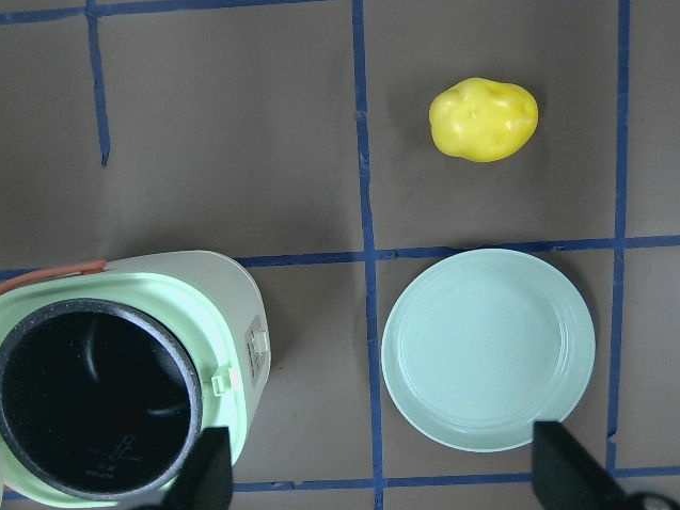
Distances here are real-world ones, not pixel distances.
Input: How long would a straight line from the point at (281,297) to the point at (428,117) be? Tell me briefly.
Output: Somewhere around 22.2 centimetres.
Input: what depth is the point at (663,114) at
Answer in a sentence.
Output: It's about 44.8 centimetres away.
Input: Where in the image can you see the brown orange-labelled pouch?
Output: I'd need a view that shows the brown orange-labelled pouch, and this one doesn't.
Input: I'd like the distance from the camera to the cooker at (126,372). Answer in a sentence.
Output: The camera is 43.3 centimetres from the cooker at (126,372).
